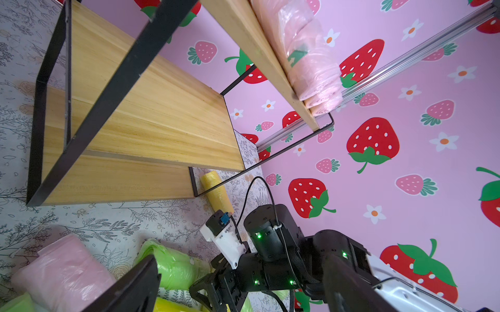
forward reach from the fingertips to the floor pink roll located at (62, 273) - 8.2 centimeters.
the floor pink roll located at (62, 273) lateral position vs fingertips - Left by 24.2 centimeters.
EE vertical move in image to aim at the floor pink roll located at (62, 273) - Down.
